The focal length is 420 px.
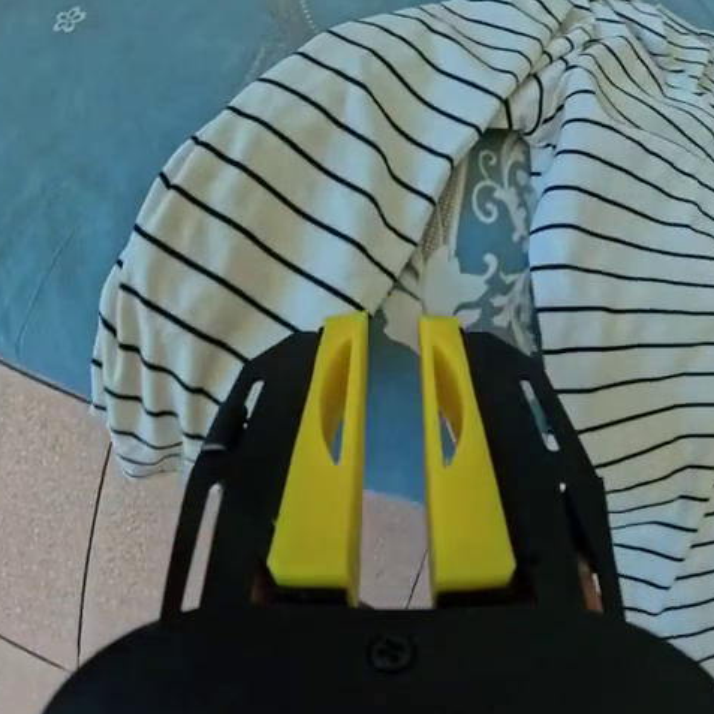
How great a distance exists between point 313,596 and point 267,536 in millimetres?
13

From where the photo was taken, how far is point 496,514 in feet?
0.230

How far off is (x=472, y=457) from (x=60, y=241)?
20.0 centimetres

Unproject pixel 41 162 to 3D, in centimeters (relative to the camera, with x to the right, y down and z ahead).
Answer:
(-16.3, -9.5, 16.7)

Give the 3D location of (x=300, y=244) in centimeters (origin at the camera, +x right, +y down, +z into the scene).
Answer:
(-2.6, -5.0, 18.4)

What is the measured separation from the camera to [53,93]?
169mm

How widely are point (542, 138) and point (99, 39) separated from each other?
278 mm

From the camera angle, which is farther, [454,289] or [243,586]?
[454,289]

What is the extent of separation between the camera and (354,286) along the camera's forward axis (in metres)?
0.187

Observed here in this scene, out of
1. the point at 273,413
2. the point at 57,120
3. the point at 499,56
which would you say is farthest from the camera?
the point at 499,56

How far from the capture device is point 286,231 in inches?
7.21

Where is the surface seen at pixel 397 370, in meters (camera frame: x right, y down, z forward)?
(0.019, 0.006, 0.200)

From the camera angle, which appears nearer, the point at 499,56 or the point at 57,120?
the point at 57,120

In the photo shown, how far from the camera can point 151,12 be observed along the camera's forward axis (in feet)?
0.600

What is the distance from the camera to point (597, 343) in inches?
8.45

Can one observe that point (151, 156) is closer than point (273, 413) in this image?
No

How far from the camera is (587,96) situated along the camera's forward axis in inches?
8.82

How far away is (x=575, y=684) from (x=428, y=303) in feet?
0.587

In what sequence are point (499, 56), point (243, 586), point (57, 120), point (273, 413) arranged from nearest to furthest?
point (243, 586) < point (273, 413) < point (57, 120) < point (499, 56)

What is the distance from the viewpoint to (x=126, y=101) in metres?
0.177

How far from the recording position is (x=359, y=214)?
18.9cm

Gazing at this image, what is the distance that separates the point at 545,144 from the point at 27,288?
0.993 feet

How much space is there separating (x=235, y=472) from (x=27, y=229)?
7.17 inches
